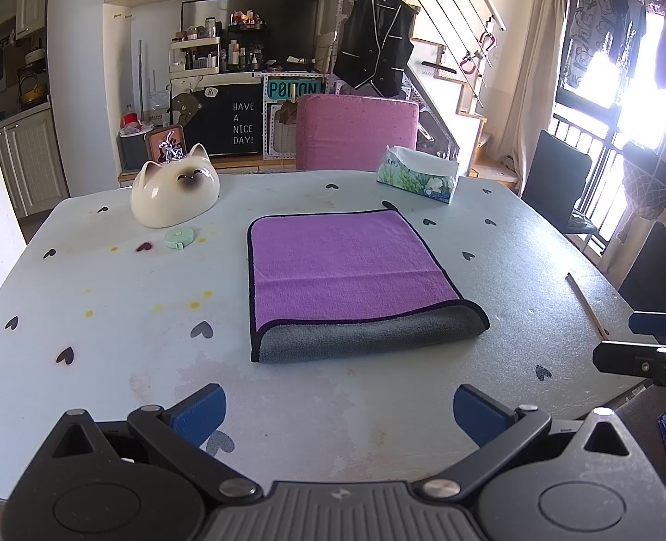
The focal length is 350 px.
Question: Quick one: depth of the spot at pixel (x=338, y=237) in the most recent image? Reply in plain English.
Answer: Somewhere near 22 inches.

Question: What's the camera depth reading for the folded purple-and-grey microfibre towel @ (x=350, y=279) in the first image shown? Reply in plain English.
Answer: The camera is 19 inches from the folded purple-and-grey microfibre towel @ (x=350, y=279) in the first image shown.

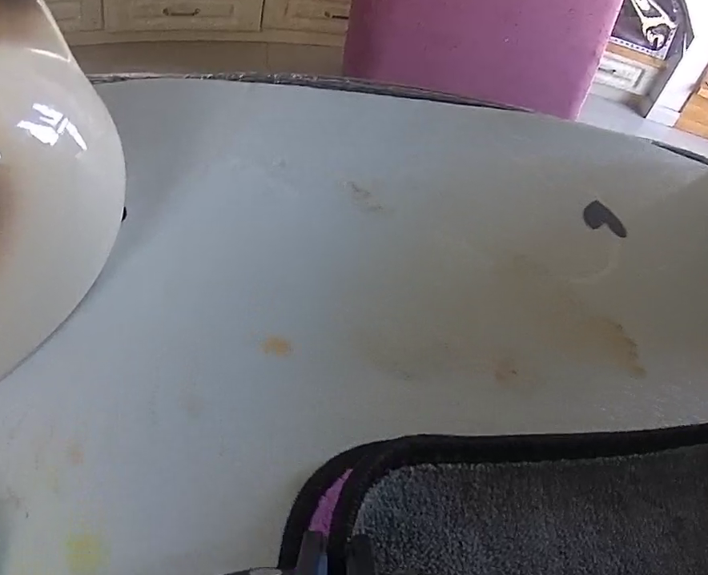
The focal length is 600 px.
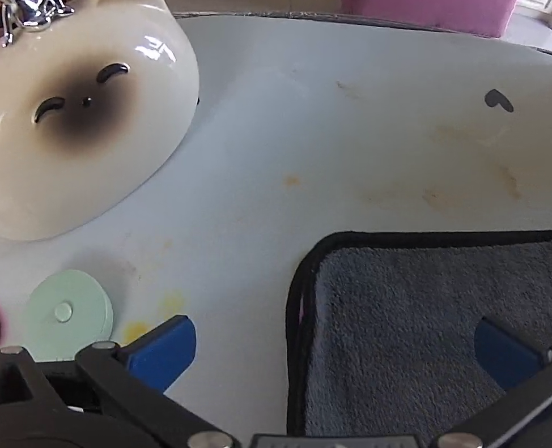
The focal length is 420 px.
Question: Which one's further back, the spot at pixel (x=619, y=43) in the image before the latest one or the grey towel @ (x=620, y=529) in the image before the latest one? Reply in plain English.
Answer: That's the spot at pixel (x=619, y=43) in the image before the latest one.

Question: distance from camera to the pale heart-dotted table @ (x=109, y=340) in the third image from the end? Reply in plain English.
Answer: Somewhere near 14 inches.

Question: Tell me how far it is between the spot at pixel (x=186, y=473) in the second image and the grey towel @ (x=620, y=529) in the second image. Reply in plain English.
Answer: It comes to 6 inches.

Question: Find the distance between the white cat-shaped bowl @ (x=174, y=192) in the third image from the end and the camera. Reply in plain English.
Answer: Estimated at 21 inches.

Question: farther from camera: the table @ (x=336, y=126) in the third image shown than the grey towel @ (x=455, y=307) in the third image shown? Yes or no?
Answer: Yes

